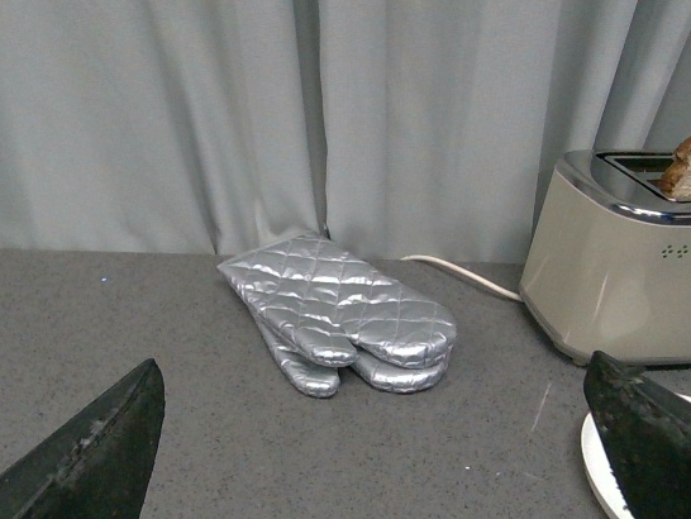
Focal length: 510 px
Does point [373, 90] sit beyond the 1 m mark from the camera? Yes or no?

No.

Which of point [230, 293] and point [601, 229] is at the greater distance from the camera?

point [230, 293]

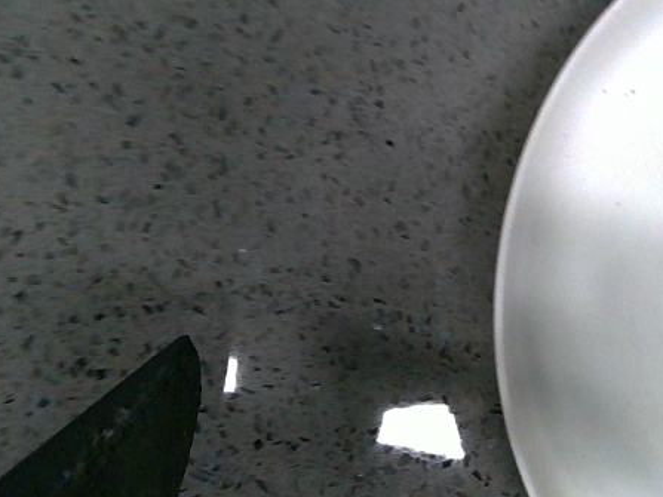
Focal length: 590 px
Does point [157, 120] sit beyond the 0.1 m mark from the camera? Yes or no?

Yes.

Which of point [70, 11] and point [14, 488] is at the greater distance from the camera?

point [70, 11]

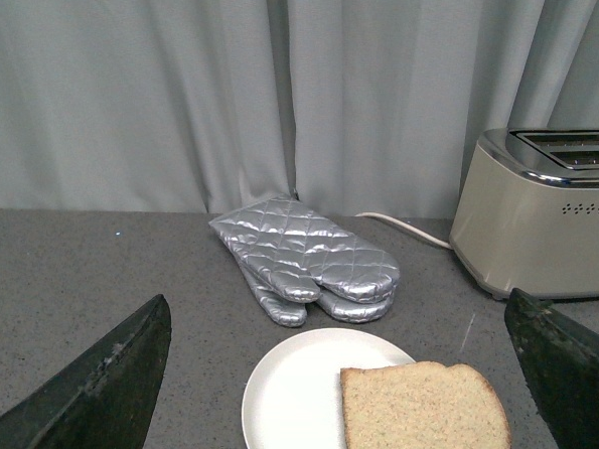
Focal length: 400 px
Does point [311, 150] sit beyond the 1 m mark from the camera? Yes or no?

No.

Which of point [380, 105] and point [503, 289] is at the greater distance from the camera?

point [380, 105]

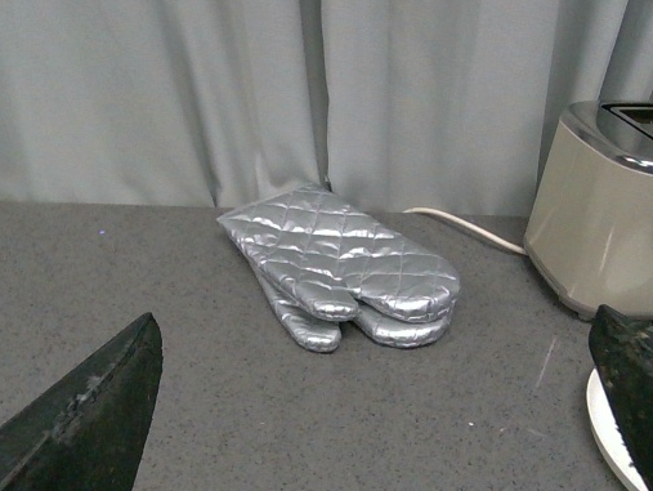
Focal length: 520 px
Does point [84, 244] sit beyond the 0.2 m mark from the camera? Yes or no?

Yes.

